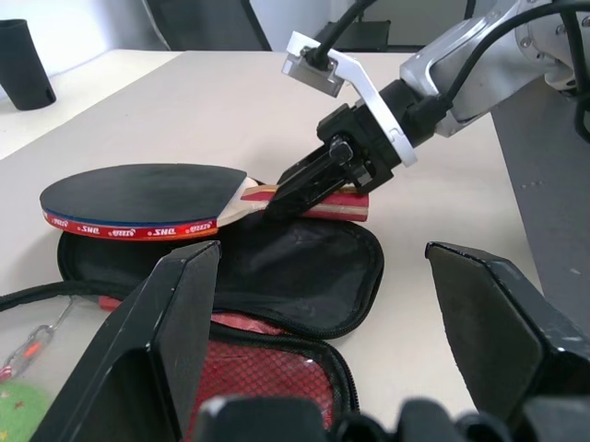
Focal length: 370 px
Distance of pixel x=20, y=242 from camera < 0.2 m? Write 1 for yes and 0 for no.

0

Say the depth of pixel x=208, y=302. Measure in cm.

9.1 cm

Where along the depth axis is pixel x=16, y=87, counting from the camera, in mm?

602 mm

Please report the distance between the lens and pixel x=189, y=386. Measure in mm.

71 mm

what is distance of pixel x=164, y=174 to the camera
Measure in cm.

32.3 cm

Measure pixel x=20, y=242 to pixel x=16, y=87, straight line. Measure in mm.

427 mm

